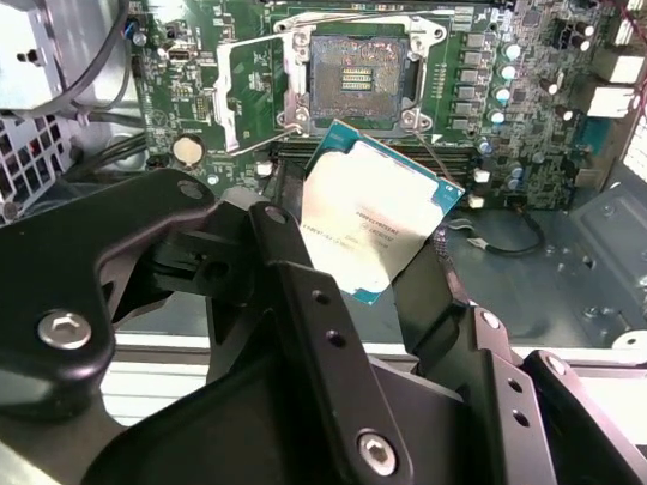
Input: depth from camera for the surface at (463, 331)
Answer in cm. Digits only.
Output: 11.7
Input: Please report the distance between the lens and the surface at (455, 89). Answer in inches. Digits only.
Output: 11.9
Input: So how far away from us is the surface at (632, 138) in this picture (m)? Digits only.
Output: 0.282
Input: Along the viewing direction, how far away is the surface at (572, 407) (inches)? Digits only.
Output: 4.0
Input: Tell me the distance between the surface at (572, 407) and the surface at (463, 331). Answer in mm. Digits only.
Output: 28
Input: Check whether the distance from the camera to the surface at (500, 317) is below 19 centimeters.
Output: No.
